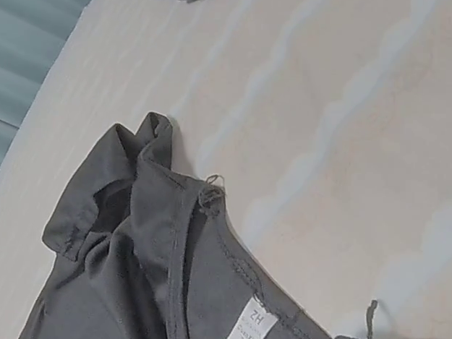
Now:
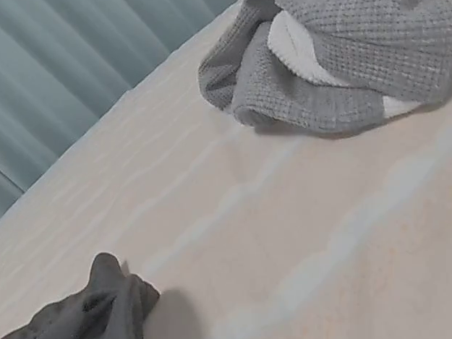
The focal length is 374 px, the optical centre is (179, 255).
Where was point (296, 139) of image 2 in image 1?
[206, 0]
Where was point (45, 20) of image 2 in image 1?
out of view
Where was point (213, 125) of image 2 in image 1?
[164, 7]
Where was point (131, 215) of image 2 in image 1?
[129, 74]
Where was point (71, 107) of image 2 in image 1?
[39, 38]
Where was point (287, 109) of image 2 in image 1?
out of view
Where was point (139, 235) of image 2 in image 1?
[138, 79]
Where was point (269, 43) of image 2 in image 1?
out of view
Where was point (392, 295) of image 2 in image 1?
[243, 40]
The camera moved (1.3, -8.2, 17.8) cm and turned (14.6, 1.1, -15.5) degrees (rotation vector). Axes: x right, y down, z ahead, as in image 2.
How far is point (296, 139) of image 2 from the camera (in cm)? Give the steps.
In image 1: (206, 0)
Lens distortion: too large to triangulate
Depth ≈ 18.3 cm
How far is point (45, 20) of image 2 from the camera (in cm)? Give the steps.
In image 1: out of view, so can't triangulate
Depth ≈ 110.1 cm
